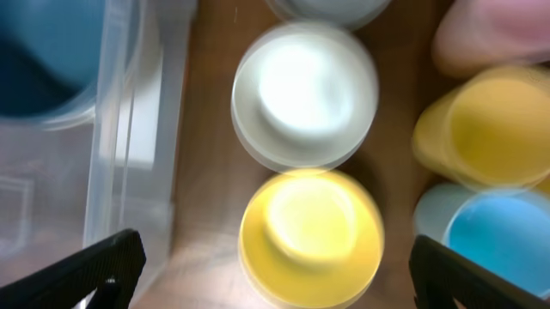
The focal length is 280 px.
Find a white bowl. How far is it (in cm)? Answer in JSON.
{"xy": [304, 99], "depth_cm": 27.3}
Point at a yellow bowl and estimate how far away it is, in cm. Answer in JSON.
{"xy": [312, 235], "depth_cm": 27.8}
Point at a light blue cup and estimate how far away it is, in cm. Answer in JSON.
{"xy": [490, 224], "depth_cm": 23.6}
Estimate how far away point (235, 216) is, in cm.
28.7
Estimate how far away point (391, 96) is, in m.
0.266
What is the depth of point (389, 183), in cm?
26.8
